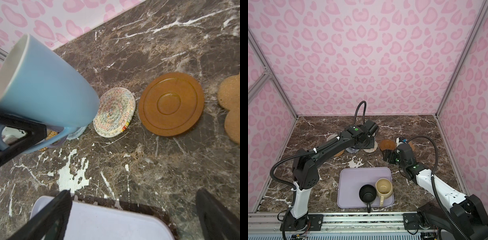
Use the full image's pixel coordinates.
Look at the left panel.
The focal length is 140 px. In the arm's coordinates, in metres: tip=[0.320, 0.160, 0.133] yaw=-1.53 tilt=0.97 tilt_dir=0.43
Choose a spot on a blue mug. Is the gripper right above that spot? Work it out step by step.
Blue mug: at (45, 87)
Going straight down, the gripper lands at: (172, 188)
Gap right in the image ≈ -0.075 m
Gap up in the image ≈ 0.089 m
Image right, in the arm's axes = (cos(yaw), sin(yaw)) = (cos(-1.53), sin(-1.53)) = (0.041, -0.999)
Image up, in the arm's axes = (-sin(yaw), cos(yaw)) = (0.999, 0.041)
Move = gap right · image right + gap up · image up = -0.075 · (0.041, -0.999) + 0.089 · (0.999, 0.041) = (0.086, 0.079) m
Goal = tip + move = (0.320, 0.160) + (0.086, 0.079) = (0.406, 0.239) m
Length of the move = √(0.086² + 0.079²) = 0.117 m
Lined up (within 0.02 m)? 0.117 ≥ 0.02, so no
